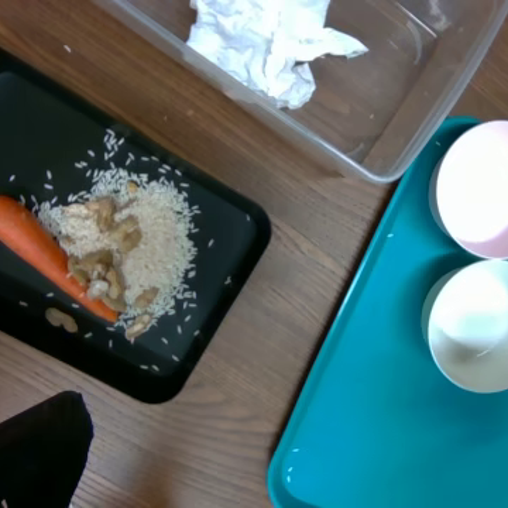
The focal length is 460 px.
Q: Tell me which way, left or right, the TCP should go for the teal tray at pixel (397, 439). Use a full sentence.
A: Measured against the claw, the teal tray at pixel (397, 439) lies right.
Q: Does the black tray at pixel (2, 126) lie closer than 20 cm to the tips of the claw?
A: No
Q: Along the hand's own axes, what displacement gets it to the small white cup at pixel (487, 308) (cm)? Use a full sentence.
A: In the gripper frame, the offset from the fingertips to the small white cup at pixel (487, 308) is 17.1 cm to the right, 16.8 cm down and 30.4 cm forward.
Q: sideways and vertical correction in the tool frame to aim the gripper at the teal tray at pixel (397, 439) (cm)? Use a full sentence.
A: The sideways and vertical offset from the gripper's axis to the teal tray at pixel (397, 439) is 8.5 cm to the right and 28.9 cm down.
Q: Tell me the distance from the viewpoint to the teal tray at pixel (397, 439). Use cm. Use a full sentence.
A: The picture puts the teal tray at pixel (397, 439) at a depth of 45.1 cm.
